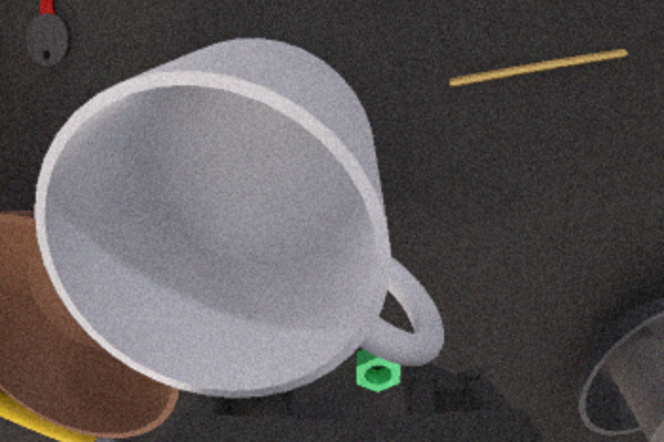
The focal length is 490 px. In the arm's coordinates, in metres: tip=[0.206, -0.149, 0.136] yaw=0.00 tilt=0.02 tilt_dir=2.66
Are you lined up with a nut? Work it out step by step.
Nut: at (376, 376)
Going straight down, the gripper lands at: (347, 292)
Gap right in the image ≈ 0.013 m
Gap up in the image ≈ -0.045 m
Image right, in the arm's axes = (cos(yaw), sin(yaw)) = (cos(0.00), sin(0.00)) = (1.000, 0.000)
Image up, in the arm's axes = (-sin(yaw), cos(yaw)) = (0.000, 1.000)
Move = gap right × image right + gap up × image up = 0.013 × (1.000, 0.000) + (-0.045) × (0.000, 1.000) = (0.013, -0.045) m
Goal = tip + move = (0.206, -0.149) + (0.013, -0.045) = (0.219, -0.194) m
Distance to move = √(0.013² + (-0.045)²) = 0.047 m
Lined up (within 0.02 m)? 0.047 ≥ 0.02, so no
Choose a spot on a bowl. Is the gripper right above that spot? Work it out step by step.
Bowl: at (40, 334)
Going straight down, the gripper lands at: (347, 292)
Gap right in the image ≈ -0.155 m
Gap up in the image ≈ -0.027 m
Image right, in the arm's axes = (cos(yaw), sin(yaw)) = (cos(0.00), sin(0.00)) = (1.000, 0.000)
Image up, in the arm's axes = (-sin(yaw), cos(yaw)) = (0.000, 1.000)
Move = gap right × image right + gap up × image up = -0.155 × (1.000, 0.000) + (-0.027) × (0.000, 1.000) = (-0.155, -0.027) m
Goal = tip + move = (0.206, -0.149) + (-0.155, -0.027) = (0.051, -0.176) m
Distance to move = √((-0.155)² + (-0.027)²) = 0.157 m
Lined up (within 0.02 m)? 0.157 ≥ 0.02, so no
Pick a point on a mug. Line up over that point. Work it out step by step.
Mug: at (228, 224)
Going straight down, the gripper lands at: (347, 292)
Gap right in the image ≈ -0.046 m
Gap up in the image ≈ 0.035 m
Image right, in the arm's axes = (cos(yaw), sin(yaw)) = (cos(0.00), sin(0.00)) = (1.000, 0.000)
Image up, in the arm's axes = (-sin(yaw), cos(yaw)) = (0.000, 1.000)
Move = gap right × image right + gap up × image up = -0.046 × (1.000, 0.000) + 0.035 × (0.000, 1.000) = (-0.046, 0.035) m
Goal = tip + move = (0.206, -0.149) + (-0.046, 0.035) = (0.160, -0.114) m
Distance to move = √((-0.046)² + 0.035²) = 0.058 m
Lined up before moving (within 0.02 m)? 0.058 ≥ 0.02, so no
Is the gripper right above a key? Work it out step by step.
Key: at (48, 27)
Going straight down, the gripper lands at: (347, 292)
Gap right in the image ≈ -0.113 m
Gap up in the image ≈ 0.118 m
Image right, in the arm's axes = (cos(yaw), sin(yaw)) = (cos(0.00), sin(0.00)) = (1.000, 0.000)
Image up, in the arm's axes = (-sin(yaw), cos(yaw)) = (0.000, 1.000)
Move = gap right × image right + gap up × image up = -0.113 × (1.000, 0.000) + 0.118 × (0.000, 1.000) = (-0.113, 0.118) m
Goal = tip + move = (0.206, -0.149) + (-0.113, 0.118) = (0.093, -0.031) m
Distance to move = √((-0.113)² + 0.118²) = 0.163 m
Lined up (within 0.02 m)? 0.163 ≥ 0.02, so no
